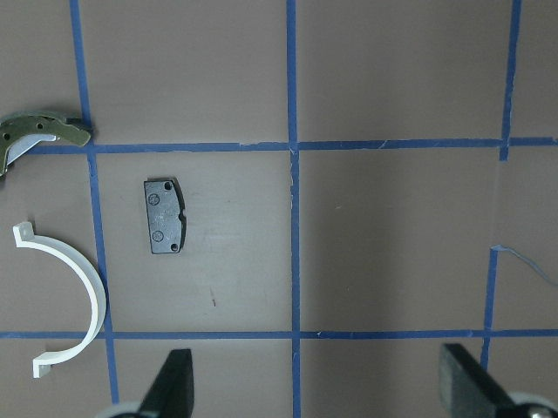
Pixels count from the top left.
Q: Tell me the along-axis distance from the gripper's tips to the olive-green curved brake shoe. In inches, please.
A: around 12.0in
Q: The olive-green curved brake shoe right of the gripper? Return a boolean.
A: false
